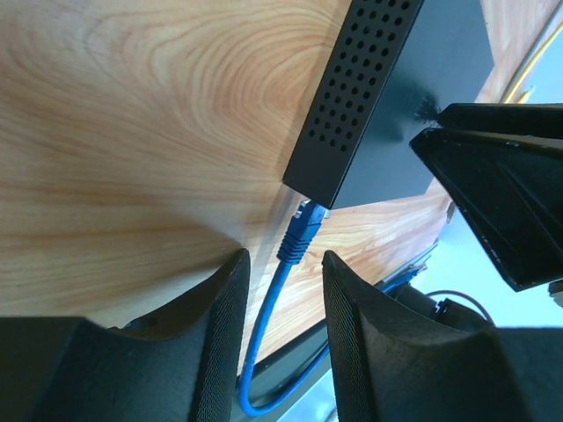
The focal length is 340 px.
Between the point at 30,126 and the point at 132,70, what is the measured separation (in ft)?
0.076

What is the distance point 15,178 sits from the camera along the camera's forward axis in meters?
0.067

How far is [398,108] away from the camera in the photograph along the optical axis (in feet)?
0.447

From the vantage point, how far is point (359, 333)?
0.253 feet

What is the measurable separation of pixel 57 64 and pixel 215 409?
0.081 metres

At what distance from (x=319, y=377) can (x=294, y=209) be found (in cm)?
32.5

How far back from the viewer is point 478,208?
0.504 feet

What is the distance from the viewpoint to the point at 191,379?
0.061 metres

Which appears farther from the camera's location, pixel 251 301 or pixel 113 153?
pixel 251 301

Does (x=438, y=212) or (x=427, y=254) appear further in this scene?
(x=427, y=254)

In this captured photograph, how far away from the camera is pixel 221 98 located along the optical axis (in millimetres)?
98

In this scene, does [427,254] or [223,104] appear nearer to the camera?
[223,104]

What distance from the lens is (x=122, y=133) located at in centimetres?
8.0

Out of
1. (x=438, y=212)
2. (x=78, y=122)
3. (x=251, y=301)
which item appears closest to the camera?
(x=78, y=122)

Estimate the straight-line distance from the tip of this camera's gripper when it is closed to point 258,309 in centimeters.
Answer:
5.5

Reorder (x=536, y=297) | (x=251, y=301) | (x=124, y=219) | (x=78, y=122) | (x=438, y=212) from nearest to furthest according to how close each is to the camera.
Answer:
1. (x=78, y=122)
2. (x=124, y=219)
3. (x=251, y=301)
4. (x=438, y=212)
5. (x=536, y=297)

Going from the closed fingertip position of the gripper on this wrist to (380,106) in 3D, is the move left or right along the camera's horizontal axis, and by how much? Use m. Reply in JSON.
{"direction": "right", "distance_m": 0.034}

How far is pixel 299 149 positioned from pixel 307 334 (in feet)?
0.697

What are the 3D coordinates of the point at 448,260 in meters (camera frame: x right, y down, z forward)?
(0.365, 0.107, 0.774)

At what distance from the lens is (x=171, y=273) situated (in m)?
0.119

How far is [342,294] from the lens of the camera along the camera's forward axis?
9.8 cm

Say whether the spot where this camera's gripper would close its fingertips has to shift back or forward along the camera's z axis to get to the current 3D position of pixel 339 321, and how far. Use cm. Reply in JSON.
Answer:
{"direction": "back", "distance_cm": 4.4}

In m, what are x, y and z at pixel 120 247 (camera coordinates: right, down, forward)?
(-0.047, 0.010, 0.096)

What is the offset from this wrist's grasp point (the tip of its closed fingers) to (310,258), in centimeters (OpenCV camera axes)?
(1.5, 0.8, 6.5)

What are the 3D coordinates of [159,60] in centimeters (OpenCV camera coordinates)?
(-2.9, -3.5, 7.8)

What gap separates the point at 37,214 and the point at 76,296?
0.096 ft

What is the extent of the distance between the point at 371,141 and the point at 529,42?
449 millimetres
